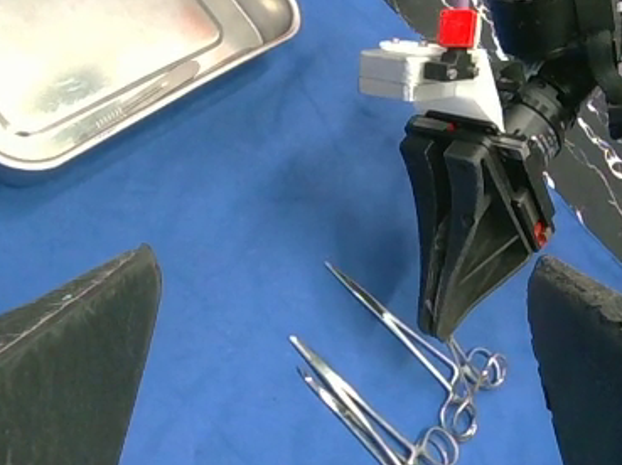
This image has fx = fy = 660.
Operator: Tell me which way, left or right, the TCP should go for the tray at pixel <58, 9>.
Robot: left
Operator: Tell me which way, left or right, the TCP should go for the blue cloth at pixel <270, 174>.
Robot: left
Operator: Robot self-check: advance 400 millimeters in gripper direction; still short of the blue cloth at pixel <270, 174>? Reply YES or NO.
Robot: NO
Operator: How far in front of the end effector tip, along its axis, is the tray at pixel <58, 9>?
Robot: approx. 27.6 centimeters
